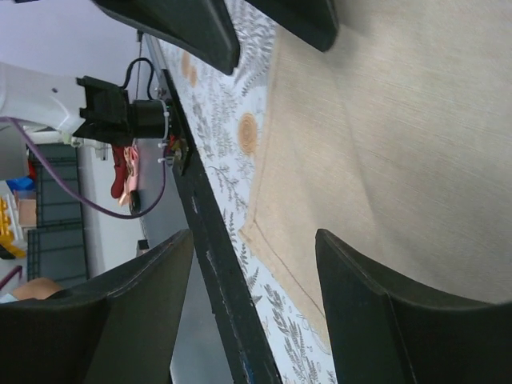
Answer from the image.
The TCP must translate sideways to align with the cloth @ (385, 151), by 70 mm right.
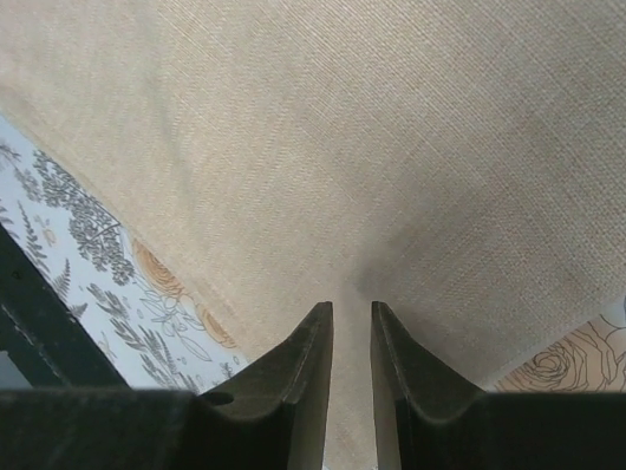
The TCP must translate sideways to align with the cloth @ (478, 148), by 36 mm right.
